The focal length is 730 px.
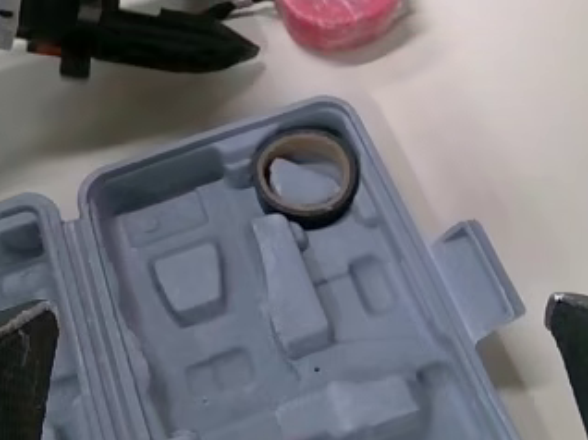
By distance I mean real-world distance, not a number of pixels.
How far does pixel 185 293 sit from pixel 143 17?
0.116 m

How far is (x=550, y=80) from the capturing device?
334 mm

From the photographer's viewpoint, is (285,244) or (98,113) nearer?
(285,244)

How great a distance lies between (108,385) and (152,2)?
0.199 m

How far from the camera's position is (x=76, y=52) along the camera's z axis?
30.2 cm

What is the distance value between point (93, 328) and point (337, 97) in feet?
0.490

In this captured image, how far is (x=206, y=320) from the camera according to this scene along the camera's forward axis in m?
0.275

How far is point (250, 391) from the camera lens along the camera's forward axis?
262mm

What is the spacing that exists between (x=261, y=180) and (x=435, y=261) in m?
0.077

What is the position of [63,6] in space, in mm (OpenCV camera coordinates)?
(-90, -84, 284)

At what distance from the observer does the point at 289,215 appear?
29.1 centimetres

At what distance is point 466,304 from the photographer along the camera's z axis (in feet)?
0.852

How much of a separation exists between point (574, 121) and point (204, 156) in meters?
0.159

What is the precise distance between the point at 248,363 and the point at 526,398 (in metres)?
0.100

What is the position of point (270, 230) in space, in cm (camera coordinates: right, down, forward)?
(-0.9, 0.4, 28.5)

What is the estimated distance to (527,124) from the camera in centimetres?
32.2

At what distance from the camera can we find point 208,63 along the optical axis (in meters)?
0.323

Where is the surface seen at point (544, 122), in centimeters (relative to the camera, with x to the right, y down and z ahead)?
(10.7, -4.1, 32.2)

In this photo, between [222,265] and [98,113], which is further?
[98,113]

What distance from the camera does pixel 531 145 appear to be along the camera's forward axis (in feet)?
1.040
